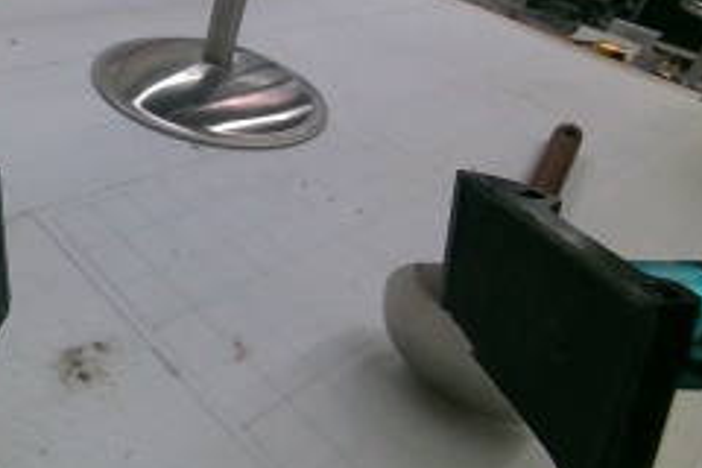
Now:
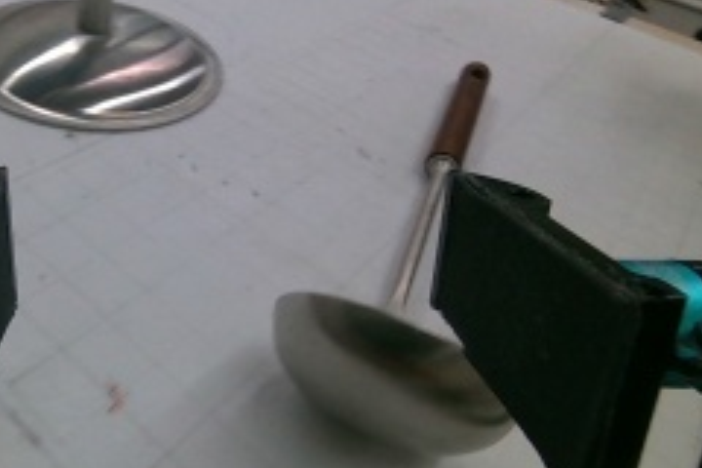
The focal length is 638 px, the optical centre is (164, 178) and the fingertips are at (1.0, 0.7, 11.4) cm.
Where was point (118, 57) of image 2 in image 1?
[237, 86]
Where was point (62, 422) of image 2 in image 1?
[196, 362]
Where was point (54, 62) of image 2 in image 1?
[180, 85]
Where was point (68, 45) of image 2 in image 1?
[193, 71]
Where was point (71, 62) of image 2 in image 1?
[196, 86]
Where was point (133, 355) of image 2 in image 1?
[254, 321]
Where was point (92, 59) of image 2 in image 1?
[214, 86]
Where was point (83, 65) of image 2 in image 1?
[206, 90]
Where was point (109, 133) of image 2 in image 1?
[229, 148]
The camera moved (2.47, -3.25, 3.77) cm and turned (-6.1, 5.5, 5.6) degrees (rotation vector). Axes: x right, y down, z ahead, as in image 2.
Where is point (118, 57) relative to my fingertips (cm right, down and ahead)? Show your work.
In image 1: (237, 86)
Lens distortion: small
With the camera's turn undone = (237, 86) rotated by (6.1, -5.5, -5.6) degrees = (164, 12)
Disparity in x = 164 − 118 = 46 px
Pixels from centre = 164 − 164 = 0 px
Depth = (focal length × move right − pixels from centre × move ahead) ÷ disparity = (638 × 2.47 − 0 × 3.77) ÷ 46 = (1575.86 − 0) ÷ 46 = 1575.86 ÷ 46 = 34.3 cm
Right of the camera = (x − centre x) × depth ÷ focal length = (118 − 164) × 34.3 ÷ 638 = -2.5 cm
Down from the camera = (y − centre y) × depth ÷ focal length = (57 − 178) × 34.3 ÷ 638 = -6.5 cm
Offset = (right, down, depth) − fingertips = (-2.5, -6.5, 34.3) − (1.0, 0.7, 11.4) = (-3.5, -7.2, 22.9) cm
Between the fingers? no
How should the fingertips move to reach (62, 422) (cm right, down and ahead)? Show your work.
In image 1: (196, 362)
Lens distortion: small
With the camera's turn undone = (196, 362) rotated by (6.1, -5.5, -5.6) degrees = (149, 289)
Disparity in y = 289 − 422 = -133 px
Pixels from centre = 289 − 178 = 111 px
Depth = (focal length × move down − pixels from centre × move ahead) ÷ disparity = (638 × (-3.25) − 111 × 3.77) ÷ (-133) = (-2073.5 − 418.47) ÷ (-133) = -2491.97 ÷ (-133) = 18.7 cm
Right of the camera = (x − centre x) × depth ÷ focal length = (62 − 164) × 18.7 ÷ 638 = -3.0 cm
Down from the camera = (y − centre y) × depth ÷ focal length = (422 − 178) × 18.7 ÷ 638 = 7.2 cm
Offset = (right, down, depth) − fingertips = (-3.0, 7.2, 18.7) − (1.0, 0.7, 11.4) = (-4.0, 6.5, 7.3) cm
Between the fingers? no
